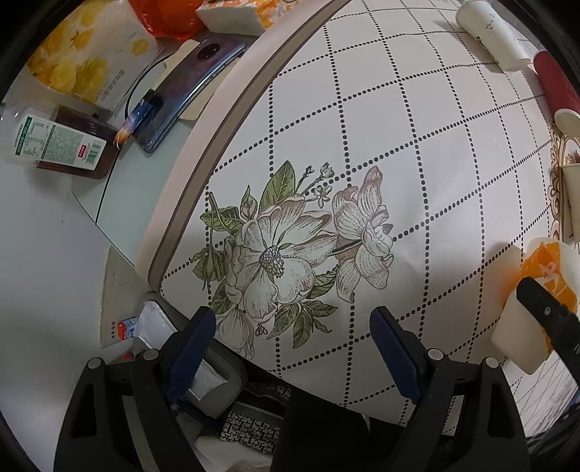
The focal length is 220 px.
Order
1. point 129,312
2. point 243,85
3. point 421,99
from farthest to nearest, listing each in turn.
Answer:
point 129,312
point 243,85
point 421,99

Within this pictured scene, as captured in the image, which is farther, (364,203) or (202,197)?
(202,197)

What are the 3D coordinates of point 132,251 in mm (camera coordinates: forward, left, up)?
(202, 178, -5)

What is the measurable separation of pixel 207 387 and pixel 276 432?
0.819 feet

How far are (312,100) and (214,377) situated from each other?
23.98 inches

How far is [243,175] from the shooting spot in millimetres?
169

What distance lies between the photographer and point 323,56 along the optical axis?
151mm

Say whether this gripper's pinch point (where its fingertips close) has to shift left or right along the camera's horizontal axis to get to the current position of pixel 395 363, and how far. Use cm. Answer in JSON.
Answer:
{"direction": "right", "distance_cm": 4.5}

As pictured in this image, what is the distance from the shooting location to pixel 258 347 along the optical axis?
0.17 meters

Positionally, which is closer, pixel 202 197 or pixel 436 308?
pixel 436 308

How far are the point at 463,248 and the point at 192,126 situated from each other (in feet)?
0.87

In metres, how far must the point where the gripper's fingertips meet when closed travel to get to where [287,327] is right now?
0.04

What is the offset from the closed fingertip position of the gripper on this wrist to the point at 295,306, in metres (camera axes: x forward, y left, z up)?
(0.034, -0.003, -0.011)

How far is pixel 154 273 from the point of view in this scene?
18.9cm

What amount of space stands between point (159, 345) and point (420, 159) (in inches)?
27.24

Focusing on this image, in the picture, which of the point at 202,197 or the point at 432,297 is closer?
the point at 432,297

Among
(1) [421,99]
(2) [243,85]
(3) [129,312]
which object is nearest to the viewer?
(1) [421,99]

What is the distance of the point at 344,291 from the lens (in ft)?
0.51

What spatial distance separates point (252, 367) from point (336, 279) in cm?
65.4

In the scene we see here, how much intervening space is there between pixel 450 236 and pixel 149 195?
0.911 ft

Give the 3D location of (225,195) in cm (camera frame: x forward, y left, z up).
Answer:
(17.3, 5.4, 4.1)

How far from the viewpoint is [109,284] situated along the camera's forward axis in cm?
43.1

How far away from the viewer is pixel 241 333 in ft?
0.57

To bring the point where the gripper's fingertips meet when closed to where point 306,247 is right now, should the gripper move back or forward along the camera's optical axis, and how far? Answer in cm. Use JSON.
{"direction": "forward", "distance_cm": 3.1}

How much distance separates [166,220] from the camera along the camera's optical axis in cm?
18.6

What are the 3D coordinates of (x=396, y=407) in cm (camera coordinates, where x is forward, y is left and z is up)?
(14.8, -9.7, -14.8)

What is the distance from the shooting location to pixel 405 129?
142 millimetres
